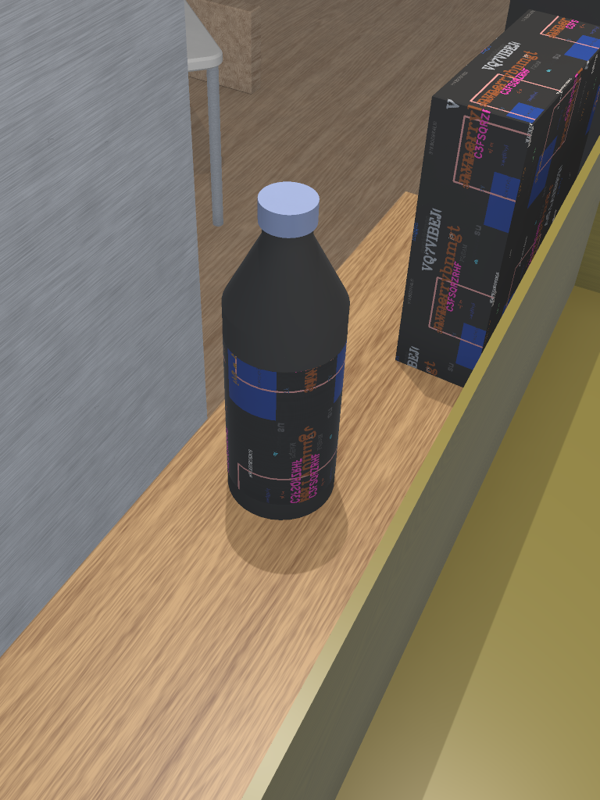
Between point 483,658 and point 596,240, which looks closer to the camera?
point 483,658

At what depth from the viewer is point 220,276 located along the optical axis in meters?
2.261

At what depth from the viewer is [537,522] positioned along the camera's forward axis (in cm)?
56.5

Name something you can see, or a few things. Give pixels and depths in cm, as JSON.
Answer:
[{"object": "box", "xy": [494, 184], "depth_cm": 54.3}]

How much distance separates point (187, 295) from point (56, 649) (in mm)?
612

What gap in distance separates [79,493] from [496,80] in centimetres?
64.2

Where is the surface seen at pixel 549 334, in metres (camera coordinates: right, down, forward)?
(0.185, -0.048, 0.679)

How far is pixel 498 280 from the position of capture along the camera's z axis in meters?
0.584

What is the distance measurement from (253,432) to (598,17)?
26.68 inches

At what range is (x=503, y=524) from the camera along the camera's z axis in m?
0.563

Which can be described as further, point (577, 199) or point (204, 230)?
point (204, 230)

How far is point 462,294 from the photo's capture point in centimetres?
60.4

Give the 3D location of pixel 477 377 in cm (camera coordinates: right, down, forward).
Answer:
(8.0, -1.0, 41.1)

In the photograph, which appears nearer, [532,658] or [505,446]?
[532,658]

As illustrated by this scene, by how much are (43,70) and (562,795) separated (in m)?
0.615

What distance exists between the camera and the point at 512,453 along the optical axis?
0.606 m

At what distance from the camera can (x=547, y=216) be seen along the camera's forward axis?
0.642 metres

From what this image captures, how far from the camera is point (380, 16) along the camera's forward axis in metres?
3.450
